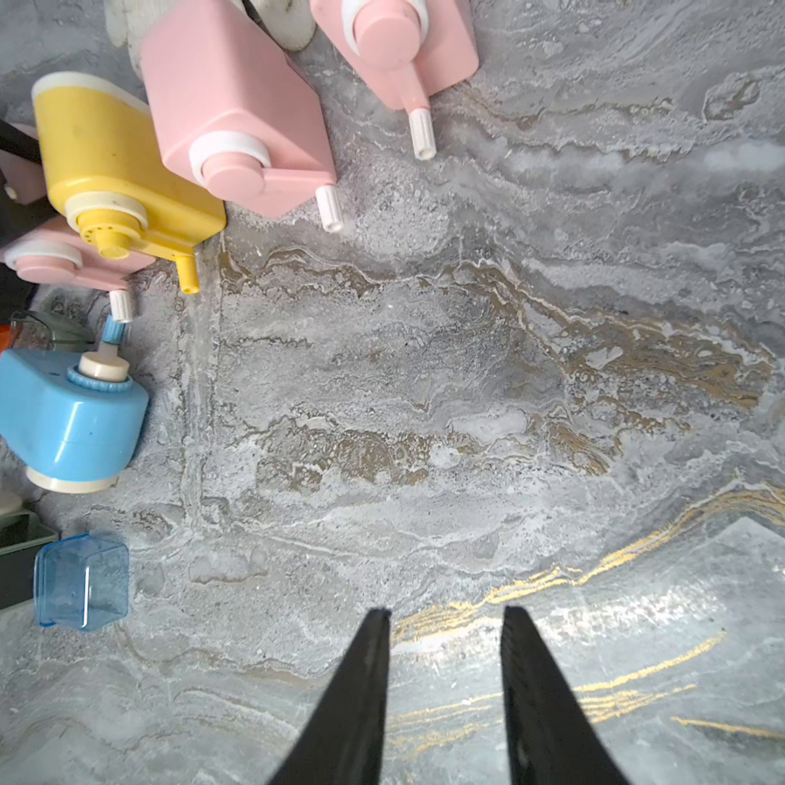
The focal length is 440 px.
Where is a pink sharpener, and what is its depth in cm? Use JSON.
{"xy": [235, 107], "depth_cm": 19.2}
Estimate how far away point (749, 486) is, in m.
0.184
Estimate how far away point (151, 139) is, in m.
0.249
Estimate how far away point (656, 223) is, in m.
0.201
